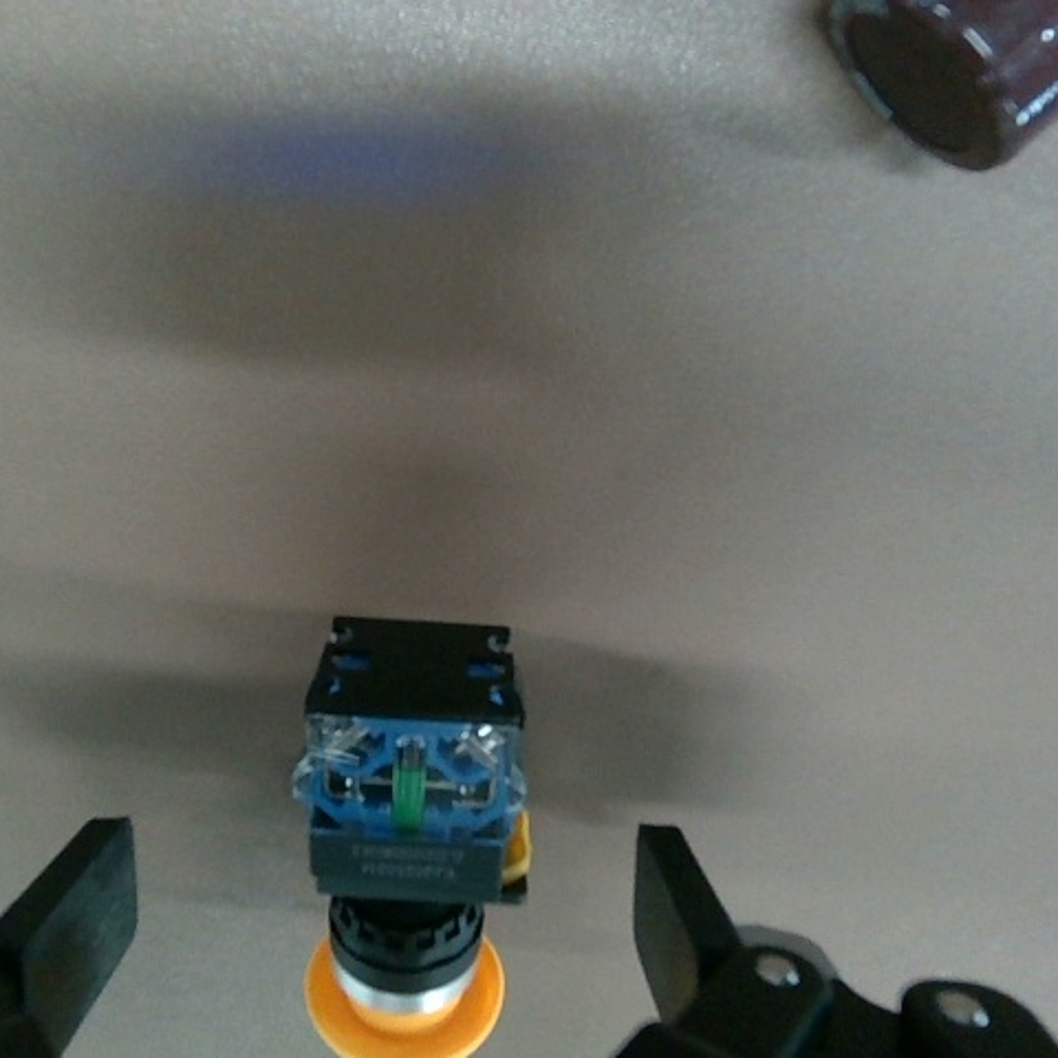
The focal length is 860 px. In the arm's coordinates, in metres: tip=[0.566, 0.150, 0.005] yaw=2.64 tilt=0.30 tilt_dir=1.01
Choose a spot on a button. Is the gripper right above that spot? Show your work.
Button: at (404, 847)
Spot straight below the gripper: (392, 842)
Offset right in the image ≈ 0.003 m
Offset up in the image ≈ 0.017 m
Image right, in the arm's axes = (cos(yaw), sin(yaw)) = (cos(2.64), sin(2.64)) = (-0.877, 0.481)
Image up, in the arm's axes = (-sin(yaw), cos(yaw)) = (-0.481, -0.877)
Move = offset right × image right + offset up × image up = 0.003 × (-0.877, 0.481) + 0.017 × (-0.481, -0.877) = (-0.011, -0.013) m
New position = tip + move = (0.566, 0.150) + (-0.011, -0.013) = (0.555, 0.137) m
Length of the move = √((-0.011)² + (-0.013)²) = 0.017 m
Lined up (within 0.02 m)? 0.017 < 0.02, so yes
